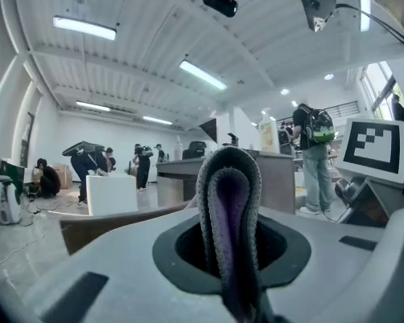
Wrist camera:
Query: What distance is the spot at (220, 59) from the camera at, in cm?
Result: 201
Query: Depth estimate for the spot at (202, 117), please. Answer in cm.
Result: 505
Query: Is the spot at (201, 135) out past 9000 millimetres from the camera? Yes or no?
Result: no
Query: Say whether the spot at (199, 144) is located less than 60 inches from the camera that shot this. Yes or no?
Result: no
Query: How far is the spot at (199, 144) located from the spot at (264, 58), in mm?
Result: 2294
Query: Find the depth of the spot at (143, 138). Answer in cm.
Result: 498
